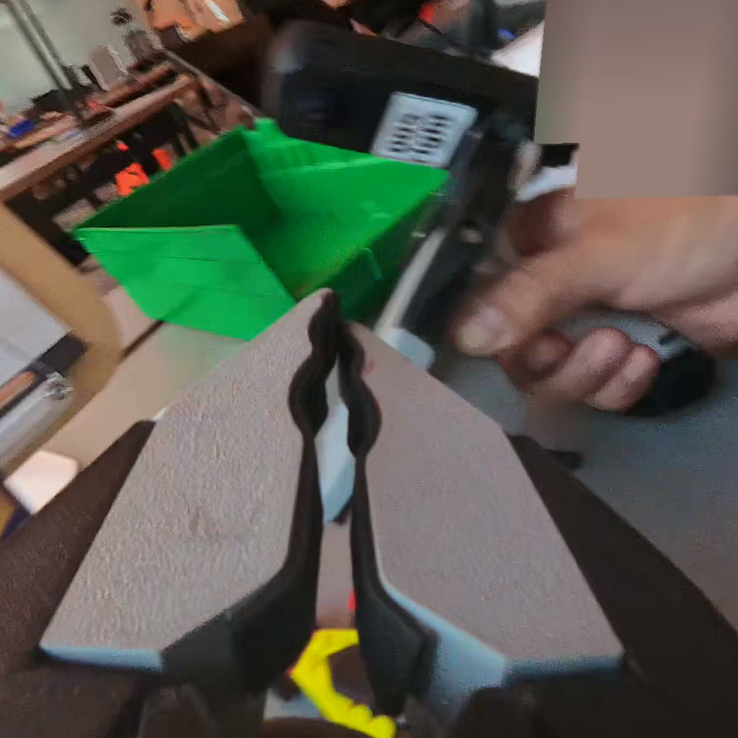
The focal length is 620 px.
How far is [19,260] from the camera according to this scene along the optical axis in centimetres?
36.1

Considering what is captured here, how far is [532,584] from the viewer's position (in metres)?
0.073

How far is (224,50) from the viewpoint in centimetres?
85.2

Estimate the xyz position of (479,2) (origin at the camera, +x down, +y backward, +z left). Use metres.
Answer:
(-0.418, -0.707, -0.125)

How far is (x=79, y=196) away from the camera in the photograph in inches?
79.41

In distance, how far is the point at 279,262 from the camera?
1.836ft

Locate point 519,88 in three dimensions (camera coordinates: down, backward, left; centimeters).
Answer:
(-11.0, -24.4, -5.9)

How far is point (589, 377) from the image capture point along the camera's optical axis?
23.1 cm

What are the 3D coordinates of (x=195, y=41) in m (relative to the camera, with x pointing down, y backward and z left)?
(-0.454, -0.840, 0.241)

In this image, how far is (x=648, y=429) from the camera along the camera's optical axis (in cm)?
25.5

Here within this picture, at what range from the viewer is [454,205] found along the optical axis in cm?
20.8

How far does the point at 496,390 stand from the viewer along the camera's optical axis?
0.309m
